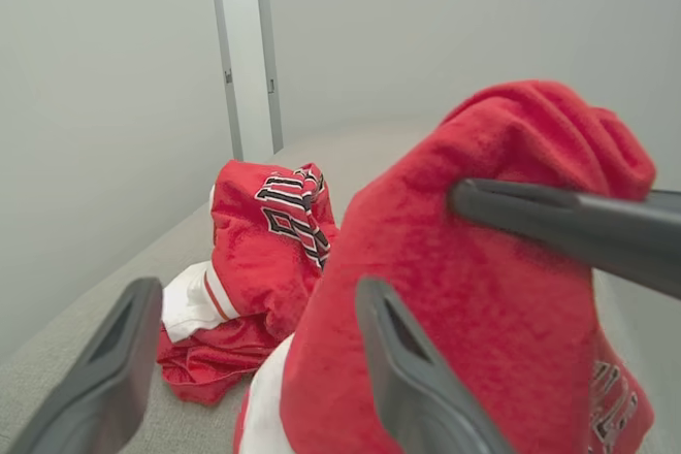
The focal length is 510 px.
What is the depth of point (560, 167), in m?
0.128
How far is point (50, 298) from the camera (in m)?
0.844
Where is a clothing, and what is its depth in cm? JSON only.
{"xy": [235, 299], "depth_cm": 35.4}
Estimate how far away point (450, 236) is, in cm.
13.7
